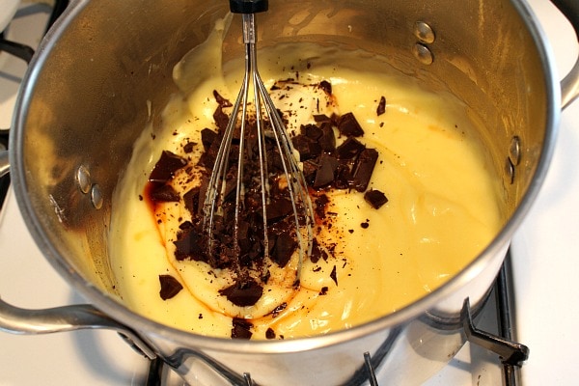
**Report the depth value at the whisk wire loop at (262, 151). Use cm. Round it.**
49

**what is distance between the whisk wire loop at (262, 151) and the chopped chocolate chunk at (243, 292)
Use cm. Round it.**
8

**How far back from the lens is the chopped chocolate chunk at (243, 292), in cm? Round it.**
45

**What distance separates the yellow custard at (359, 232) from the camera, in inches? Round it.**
19

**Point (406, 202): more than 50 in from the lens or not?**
no

